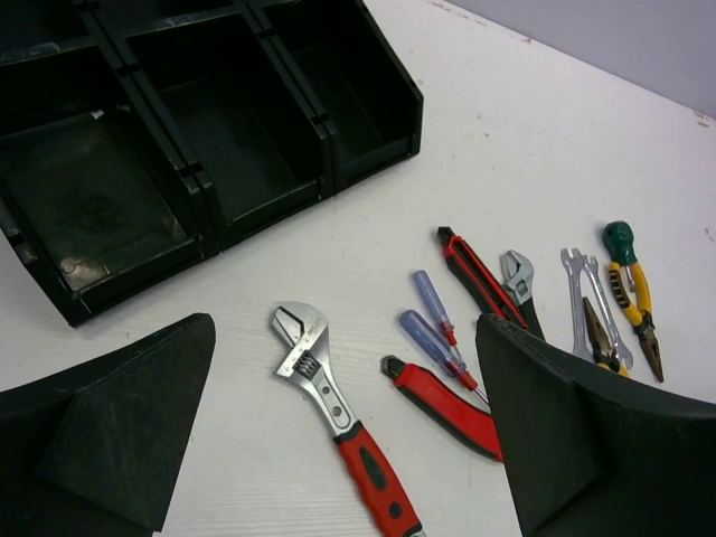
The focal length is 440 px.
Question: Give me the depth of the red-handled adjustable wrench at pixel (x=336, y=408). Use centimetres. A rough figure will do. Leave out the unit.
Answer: 38

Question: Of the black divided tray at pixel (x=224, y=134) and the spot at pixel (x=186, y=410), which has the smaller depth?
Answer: spot at pixel (x=186, y=410)

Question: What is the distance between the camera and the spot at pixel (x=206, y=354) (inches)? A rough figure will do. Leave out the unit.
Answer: 6

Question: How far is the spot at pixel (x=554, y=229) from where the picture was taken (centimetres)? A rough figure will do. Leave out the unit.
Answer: 56

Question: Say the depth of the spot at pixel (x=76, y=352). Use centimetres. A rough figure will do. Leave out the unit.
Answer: 33

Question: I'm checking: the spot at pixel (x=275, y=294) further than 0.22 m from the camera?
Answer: Yes

